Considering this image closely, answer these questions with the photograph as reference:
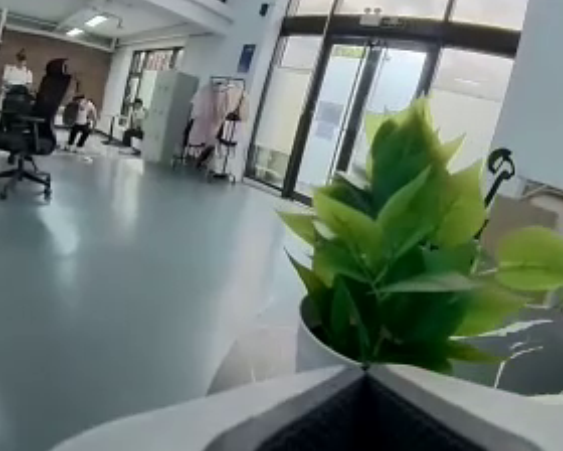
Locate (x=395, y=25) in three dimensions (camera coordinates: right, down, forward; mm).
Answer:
(1317, -2585, 3252)

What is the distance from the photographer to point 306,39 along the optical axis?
4215 millimetres

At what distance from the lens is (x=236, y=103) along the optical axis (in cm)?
429.6

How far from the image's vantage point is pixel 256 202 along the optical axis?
405.2cm

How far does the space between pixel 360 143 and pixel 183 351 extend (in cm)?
324.7

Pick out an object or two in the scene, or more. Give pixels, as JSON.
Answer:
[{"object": "plant", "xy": [407, 246]}]

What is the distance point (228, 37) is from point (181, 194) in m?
3.074

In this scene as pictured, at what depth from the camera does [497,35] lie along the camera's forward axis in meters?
2.453

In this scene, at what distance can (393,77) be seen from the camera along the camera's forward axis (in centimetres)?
340.5

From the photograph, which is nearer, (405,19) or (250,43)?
(405,19)

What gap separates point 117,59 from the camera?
7.039 metres

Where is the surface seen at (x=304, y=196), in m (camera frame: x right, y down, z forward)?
(0.324, -0.424, 4.403)

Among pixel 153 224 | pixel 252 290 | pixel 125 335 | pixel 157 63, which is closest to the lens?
pixel 125 335

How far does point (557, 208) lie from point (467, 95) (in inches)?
64.45

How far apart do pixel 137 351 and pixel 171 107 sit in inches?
189.43

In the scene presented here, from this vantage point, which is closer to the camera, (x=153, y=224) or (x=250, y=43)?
(x=153, y=224)

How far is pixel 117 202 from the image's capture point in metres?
2.927

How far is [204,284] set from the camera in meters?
1.943
